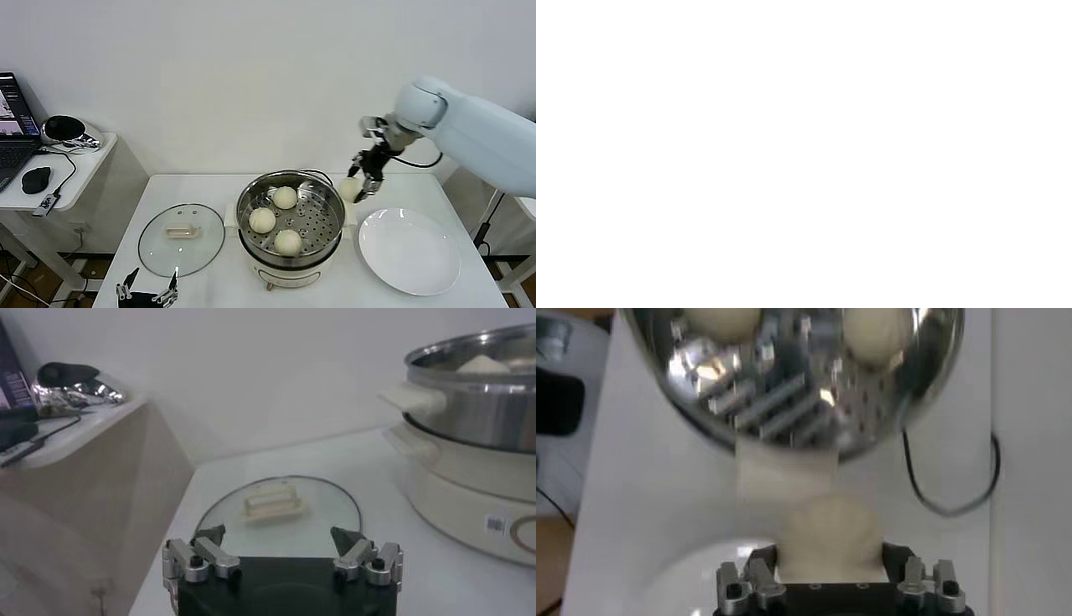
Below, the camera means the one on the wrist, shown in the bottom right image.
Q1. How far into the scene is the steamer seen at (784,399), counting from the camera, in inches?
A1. about 13.4 inches

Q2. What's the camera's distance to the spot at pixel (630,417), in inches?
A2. about 18.3 inches

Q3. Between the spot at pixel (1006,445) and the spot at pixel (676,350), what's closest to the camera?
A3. the spot at pixel (676,350)

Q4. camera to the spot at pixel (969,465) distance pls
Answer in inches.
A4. about 20.1 inches

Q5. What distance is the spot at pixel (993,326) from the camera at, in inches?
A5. about 22.3 inches

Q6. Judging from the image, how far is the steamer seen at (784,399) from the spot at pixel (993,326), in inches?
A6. about 17.7 inches

